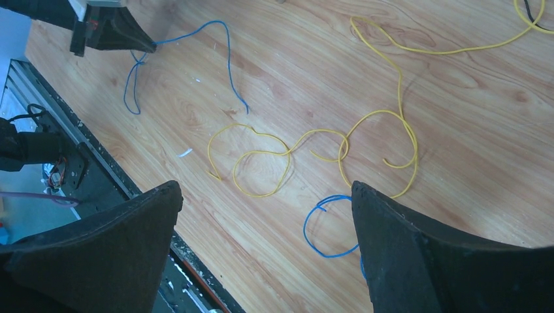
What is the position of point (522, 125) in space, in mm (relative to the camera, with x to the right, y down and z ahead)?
(202, -24, 225)

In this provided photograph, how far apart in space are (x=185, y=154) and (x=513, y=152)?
37.4 centimetres

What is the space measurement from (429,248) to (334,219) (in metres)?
0.240

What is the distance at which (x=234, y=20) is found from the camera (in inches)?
14.12

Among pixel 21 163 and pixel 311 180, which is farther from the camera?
pixel 21 163

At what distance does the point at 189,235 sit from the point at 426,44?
37.7 centimetres

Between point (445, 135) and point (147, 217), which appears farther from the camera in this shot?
point (445, 135)

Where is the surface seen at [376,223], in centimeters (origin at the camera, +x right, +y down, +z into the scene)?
(3.9, 2.7, 10.8)

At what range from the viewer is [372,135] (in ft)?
0.926

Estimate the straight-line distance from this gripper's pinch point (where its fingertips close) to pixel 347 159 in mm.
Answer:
168

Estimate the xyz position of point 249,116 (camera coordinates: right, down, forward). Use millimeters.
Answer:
(-31, -48, 353)

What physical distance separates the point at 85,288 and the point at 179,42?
39.7 centimetres

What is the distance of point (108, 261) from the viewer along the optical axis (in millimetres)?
86

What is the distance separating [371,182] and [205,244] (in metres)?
0.247

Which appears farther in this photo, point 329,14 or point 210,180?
point 210,180

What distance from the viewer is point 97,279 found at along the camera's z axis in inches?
3.17

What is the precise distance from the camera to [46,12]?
11.78 inches

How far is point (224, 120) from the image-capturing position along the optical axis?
0.372 m

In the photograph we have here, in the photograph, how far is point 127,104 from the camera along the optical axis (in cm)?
47.1

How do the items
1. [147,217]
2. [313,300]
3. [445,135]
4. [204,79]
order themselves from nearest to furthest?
[147,217] → [445,135] → [313,300] → [204,79]

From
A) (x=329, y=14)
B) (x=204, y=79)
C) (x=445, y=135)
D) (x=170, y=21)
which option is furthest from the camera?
(x=170, y=21)

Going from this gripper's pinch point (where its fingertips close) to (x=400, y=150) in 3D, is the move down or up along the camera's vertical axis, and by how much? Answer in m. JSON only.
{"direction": "up", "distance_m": 0.022}

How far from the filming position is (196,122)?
396mm

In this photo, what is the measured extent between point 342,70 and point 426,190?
0.475 feet

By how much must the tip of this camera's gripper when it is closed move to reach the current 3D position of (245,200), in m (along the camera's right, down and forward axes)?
(-0.030, 0.041, 0.210)

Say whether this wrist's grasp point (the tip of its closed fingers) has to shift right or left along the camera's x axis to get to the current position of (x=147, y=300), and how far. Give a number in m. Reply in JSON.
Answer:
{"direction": "left", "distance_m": 0.045}

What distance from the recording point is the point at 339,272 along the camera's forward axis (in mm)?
304
